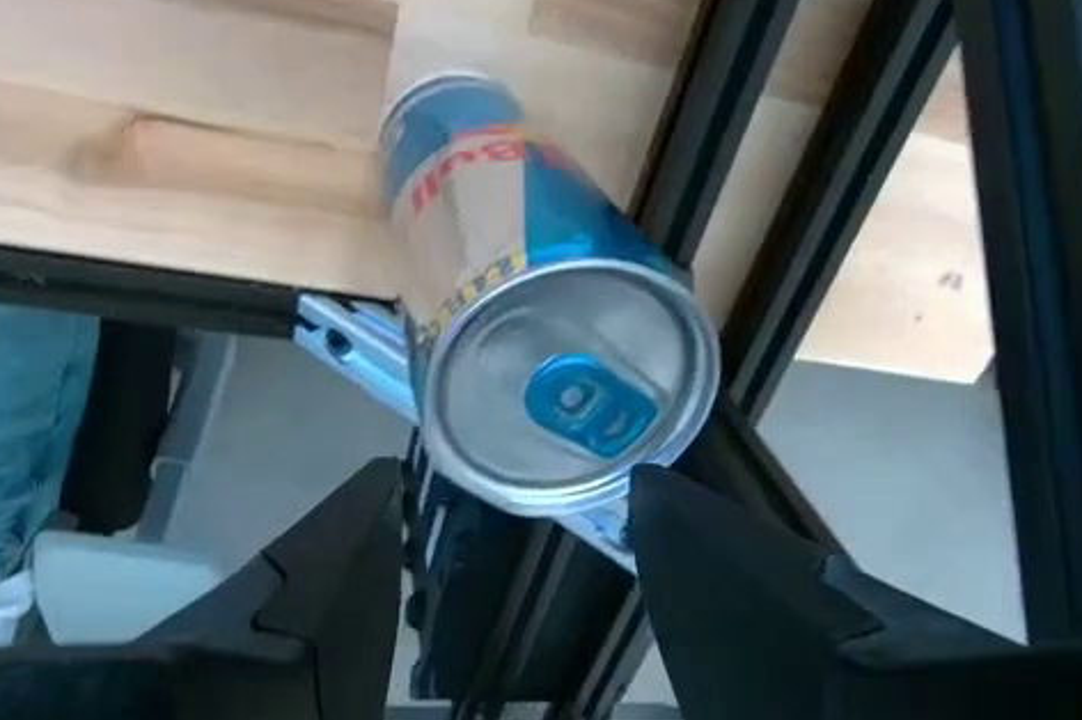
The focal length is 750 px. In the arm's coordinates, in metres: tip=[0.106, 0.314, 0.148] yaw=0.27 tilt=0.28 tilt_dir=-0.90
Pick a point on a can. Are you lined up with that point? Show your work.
Can: at (560, 338)
Where the gripper would land: (512, 395)
Gap right in the image ≈ 0.008 m
Gap up in the image ≈ 0.010 m
Image right, in the arm's axes = (cos(yaw), sin(yaw)) = (cos(0.27), sin(0.27)) = (0.964, 0.267)
Image up, in the arm's axes = (-sin(yaw), cos(yaw)) = (-0.267, 0.964)
Move = gap right × image right + gap up × image up = 0.008 × (0.964, 0.267) + 0.010 × (-0.267, 0.964) = (0.005, 0.012) m
Target = tip + move = (0.106, 0.314) + (0.005, 0.012) = (0.111, 0.326) m
Distance to move = √(0.005² + 0.012²) = 0.013 m
Lined up (within 0.02 m)? 0.013 < 0.02, so yes
